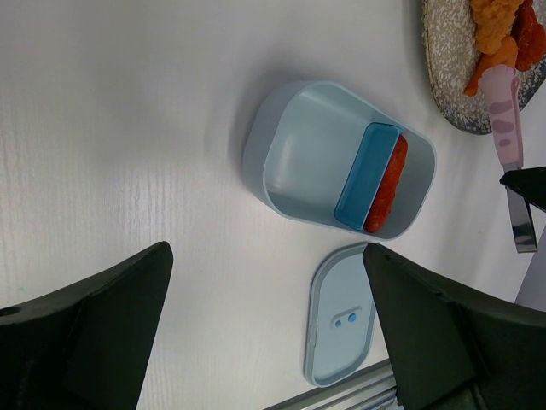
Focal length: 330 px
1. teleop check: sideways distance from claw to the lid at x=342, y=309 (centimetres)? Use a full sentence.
With respect to the gripper tips, the lateral displacement of the lid at x=342, y=309 is 7.9 cm to the right.
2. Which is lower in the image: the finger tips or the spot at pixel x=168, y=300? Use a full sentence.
In the image, the spot at pixel x=168, y=300 appears lower than the finger tips.
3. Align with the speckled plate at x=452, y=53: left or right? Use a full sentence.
Relative to the gripper, the speckled plate at x=452, y=53 is on the right.
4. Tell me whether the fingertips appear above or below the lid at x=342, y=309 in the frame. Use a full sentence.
In the frame, the fingertips are above the lid at x=342, y=309.
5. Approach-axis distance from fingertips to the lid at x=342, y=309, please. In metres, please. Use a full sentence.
Only counting the approach direction, the lid at x=342, y=309 is forward of the fingertip plane by 0.076 m.
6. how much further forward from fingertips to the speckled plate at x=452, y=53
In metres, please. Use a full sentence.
Along the gripper's pointing direction, the speckled plate at x=452, y=53 lies ahead of the fingertips by 0.248 m.
